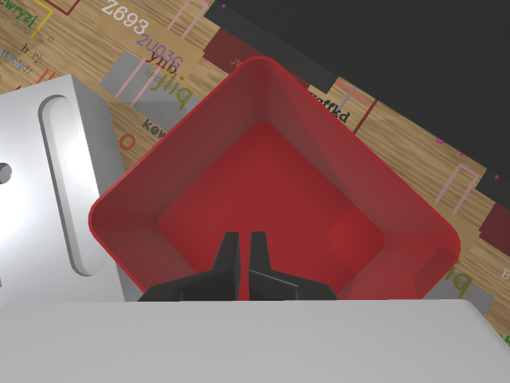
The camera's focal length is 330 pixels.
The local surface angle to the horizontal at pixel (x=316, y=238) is 0°.
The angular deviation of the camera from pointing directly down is 7°.
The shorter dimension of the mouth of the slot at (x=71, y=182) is 3.1 cm.
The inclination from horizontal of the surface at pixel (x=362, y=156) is 90°.
